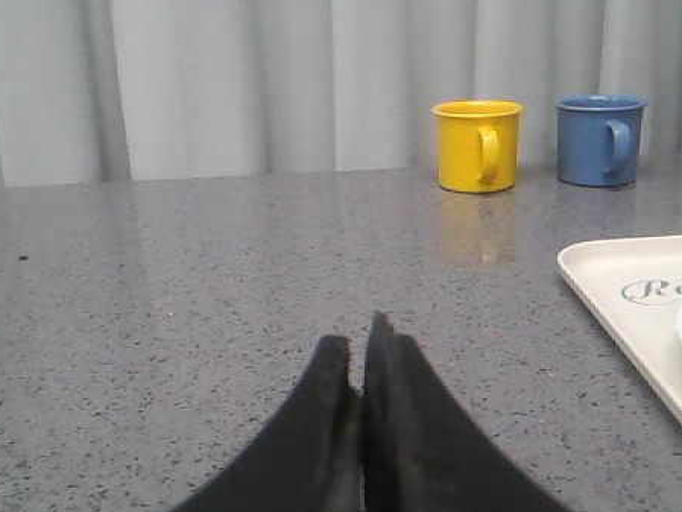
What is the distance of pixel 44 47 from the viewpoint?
0.684 meters

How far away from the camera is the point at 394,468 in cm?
8.5

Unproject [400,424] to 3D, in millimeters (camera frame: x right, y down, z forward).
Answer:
(7, 20, 90)

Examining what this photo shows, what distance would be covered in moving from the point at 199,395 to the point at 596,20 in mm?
556

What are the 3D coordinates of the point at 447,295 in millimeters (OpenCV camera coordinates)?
(61, 22, 423)

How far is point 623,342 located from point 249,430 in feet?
0.551

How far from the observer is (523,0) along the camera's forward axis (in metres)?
0.680

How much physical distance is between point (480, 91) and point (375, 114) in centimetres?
10.4

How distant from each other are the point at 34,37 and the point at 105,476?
1.701ft

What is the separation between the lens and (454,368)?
1.127 ft

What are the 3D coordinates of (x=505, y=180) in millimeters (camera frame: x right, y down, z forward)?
(138, -64, 620)

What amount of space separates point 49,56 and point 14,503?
0.515m

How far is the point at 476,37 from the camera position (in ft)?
2.292

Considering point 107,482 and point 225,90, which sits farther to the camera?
point 225,90

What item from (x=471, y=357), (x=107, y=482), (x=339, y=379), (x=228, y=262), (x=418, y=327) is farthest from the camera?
(x=228, y=262)

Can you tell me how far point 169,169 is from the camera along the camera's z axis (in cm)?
72.4

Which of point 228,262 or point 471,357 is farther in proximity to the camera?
point 228,262

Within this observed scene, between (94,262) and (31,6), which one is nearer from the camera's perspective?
(94,262)

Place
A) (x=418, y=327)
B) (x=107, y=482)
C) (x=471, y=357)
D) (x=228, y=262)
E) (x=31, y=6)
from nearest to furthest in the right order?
(x=107, y=482), (x=471, y=357), (x=418, y=327), (x=228, y=262), (x=31, y=6)

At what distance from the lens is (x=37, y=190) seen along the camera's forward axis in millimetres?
728

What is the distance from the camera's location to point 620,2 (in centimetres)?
68.0

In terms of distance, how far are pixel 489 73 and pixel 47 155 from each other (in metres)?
0.428

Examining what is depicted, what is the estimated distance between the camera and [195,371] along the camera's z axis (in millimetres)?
358
